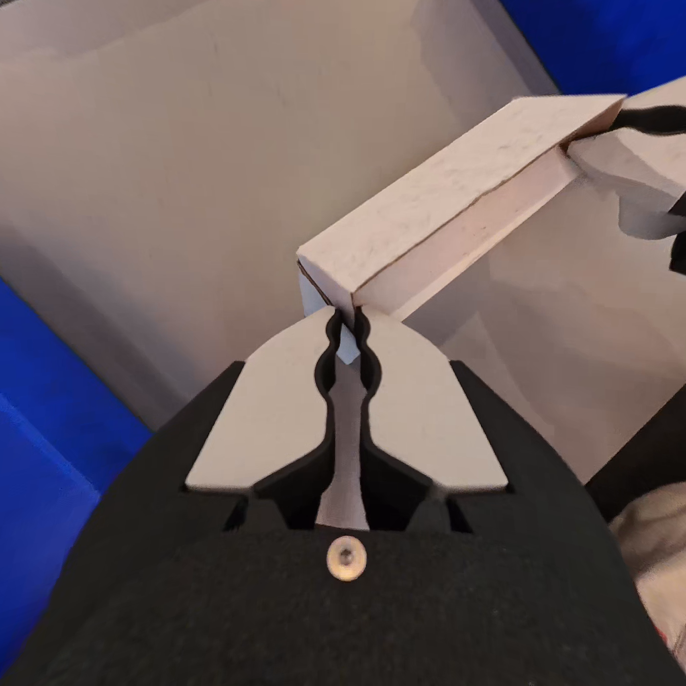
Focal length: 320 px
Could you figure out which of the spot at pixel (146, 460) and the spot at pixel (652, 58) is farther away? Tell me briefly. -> the spot at pixel (652, 58)
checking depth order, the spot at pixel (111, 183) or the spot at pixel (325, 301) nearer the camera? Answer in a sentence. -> The spot at pixel (325, 301) is nearer the lens.
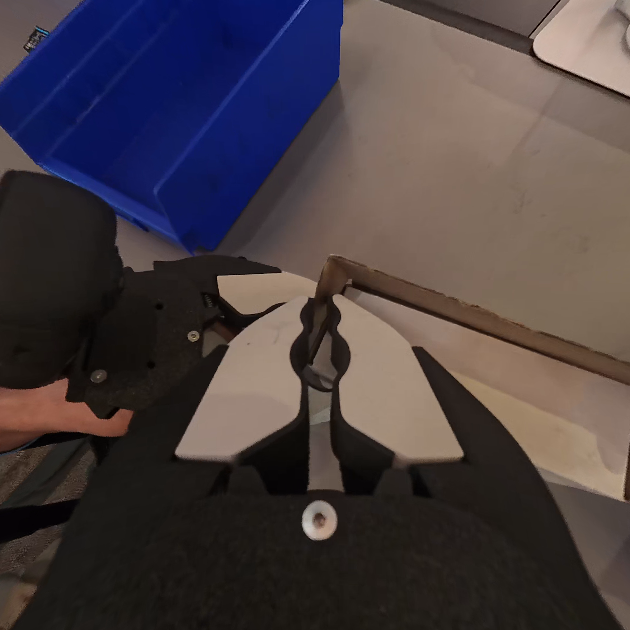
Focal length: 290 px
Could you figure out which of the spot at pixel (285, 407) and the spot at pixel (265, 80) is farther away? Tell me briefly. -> the spot at pixel (265, 80)
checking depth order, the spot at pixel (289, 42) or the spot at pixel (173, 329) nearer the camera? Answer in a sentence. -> The spot at pixel (173, 329) is nearer the lens.
